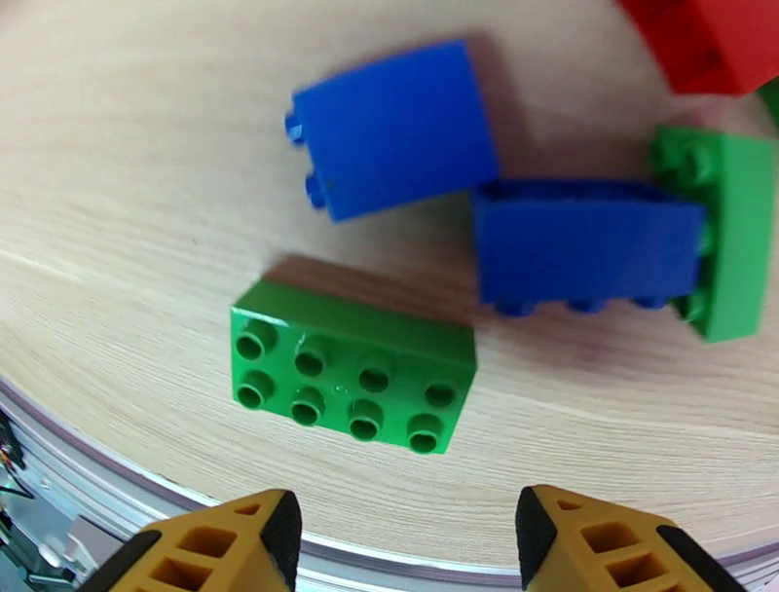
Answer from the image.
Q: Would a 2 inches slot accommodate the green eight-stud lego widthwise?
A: yes
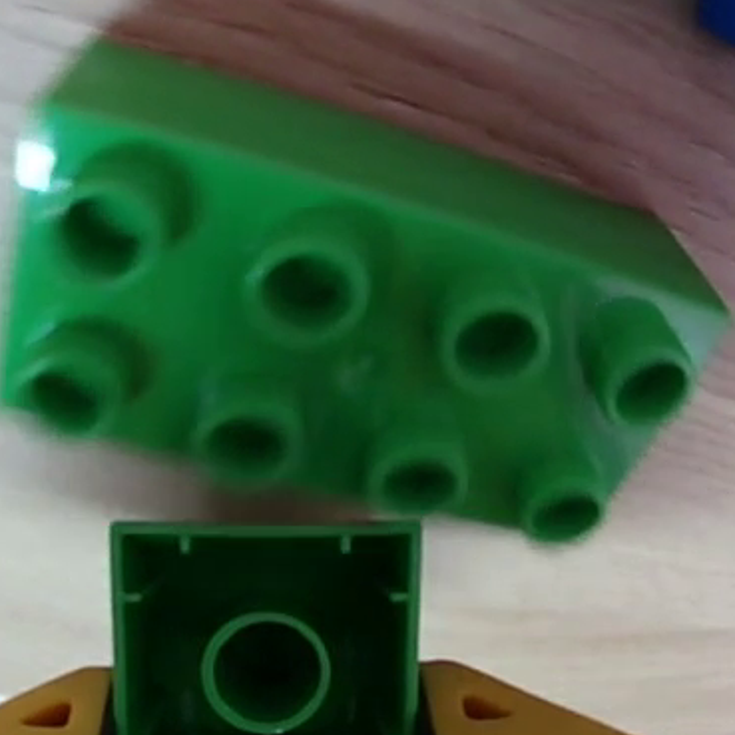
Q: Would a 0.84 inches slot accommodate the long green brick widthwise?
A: no
